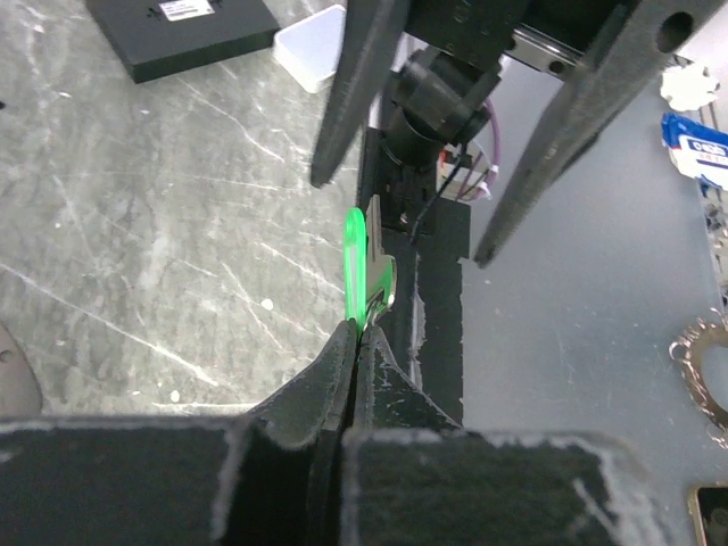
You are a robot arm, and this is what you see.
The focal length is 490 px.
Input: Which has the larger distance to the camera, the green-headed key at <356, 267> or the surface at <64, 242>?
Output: surface at <64, 242>
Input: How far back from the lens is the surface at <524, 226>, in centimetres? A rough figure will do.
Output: 56
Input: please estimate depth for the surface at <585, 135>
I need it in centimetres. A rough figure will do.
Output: 14
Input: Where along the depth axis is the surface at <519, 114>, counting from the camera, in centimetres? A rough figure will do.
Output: 62
